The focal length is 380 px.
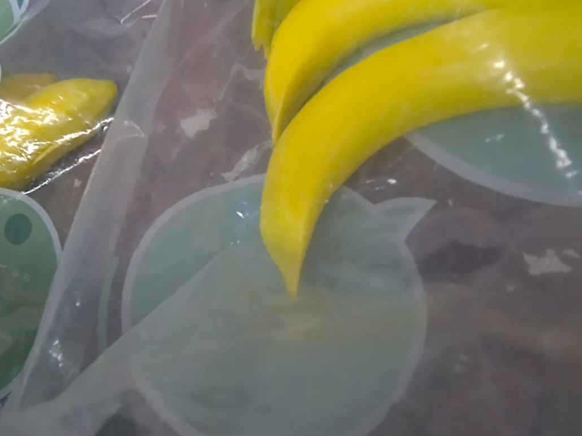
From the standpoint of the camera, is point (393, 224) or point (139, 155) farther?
point (139, 155)

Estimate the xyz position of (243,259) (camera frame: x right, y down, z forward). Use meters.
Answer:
(-0.021, 0.016, 0.158)

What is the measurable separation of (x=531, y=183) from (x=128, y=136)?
18.7 centimetres

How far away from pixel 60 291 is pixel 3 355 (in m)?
0.040

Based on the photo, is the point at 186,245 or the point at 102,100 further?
the point at 102,100

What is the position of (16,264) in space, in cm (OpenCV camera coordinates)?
(-13.8, 2.2, 17.9)

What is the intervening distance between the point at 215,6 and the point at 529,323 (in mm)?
211

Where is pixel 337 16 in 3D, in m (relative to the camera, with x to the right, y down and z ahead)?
(0.016, -0.068, 0.137)

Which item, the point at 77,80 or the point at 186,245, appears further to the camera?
the point at 77,80

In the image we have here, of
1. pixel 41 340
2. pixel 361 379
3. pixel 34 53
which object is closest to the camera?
pixel 361 379

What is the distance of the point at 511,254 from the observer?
132mm

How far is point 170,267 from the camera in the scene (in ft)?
0.554

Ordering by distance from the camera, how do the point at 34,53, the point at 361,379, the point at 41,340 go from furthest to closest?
the point at 34,53 → the point at 41,340 → the point at 361,379

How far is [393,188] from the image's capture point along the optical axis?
15.0 cm

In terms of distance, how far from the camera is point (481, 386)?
4.85 inches

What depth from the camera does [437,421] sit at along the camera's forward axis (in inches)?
4.86

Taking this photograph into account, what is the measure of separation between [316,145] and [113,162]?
0.125 meters

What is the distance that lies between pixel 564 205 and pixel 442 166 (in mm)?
39

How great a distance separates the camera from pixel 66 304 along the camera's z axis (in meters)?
0.171

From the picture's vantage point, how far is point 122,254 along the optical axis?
7.03 inches

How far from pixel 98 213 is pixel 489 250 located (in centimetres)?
17.5

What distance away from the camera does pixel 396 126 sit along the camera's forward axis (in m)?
0.140

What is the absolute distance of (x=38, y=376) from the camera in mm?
163
